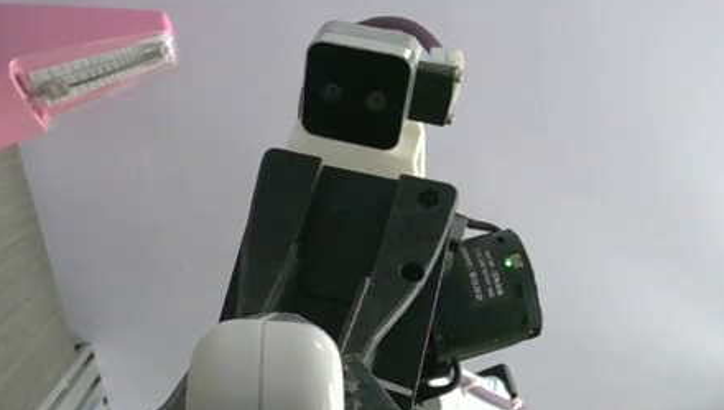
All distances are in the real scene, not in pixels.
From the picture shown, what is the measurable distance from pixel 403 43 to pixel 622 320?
72.6 centimetres

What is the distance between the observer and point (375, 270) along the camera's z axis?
23.9 centimetres

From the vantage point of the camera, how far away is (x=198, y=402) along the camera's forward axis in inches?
2.68

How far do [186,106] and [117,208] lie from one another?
142 millimetres

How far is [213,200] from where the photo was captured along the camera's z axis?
81.9cm

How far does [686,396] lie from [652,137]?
0.337 m

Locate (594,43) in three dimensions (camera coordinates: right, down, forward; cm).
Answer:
(26.3, -18.2, 85.9)

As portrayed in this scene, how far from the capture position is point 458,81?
28.3 centimetres

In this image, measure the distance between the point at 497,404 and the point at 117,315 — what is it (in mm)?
484

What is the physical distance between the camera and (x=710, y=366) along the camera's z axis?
93.0cm

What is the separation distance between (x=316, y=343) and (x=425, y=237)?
18.1 centimetres

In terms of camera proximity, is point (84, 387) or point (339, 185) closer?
point (339, 185)

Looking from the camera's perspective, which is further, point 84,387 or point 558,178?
point 558,178

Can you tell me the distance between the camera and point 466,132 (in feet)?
2.796

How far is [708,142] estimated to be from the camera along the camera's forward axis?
891 millimetres

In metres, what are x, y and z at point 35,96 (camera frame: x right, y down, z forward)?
(-0.291, -0.097, 0.618)

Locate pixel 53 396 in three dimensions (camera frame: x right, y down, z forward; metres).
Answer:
(-0.309, 0.190, 0.672)

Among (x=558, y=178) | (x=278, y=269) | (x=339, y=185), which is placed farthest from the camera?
(x=558, y=178)

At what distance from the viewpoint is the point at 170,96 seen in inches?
31.40

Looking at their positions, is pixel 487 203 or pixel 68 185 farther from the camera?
pixel 487 203

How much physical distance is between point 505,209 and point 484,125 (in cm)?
10.3

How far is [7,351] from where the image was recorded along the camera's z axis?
596 millimetres

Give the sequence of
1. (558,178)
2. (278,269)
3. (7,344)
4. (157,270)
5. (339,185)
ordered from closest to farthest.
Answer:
(278,269) → (339,185) → (7,344) → (157,270) → (558,178)
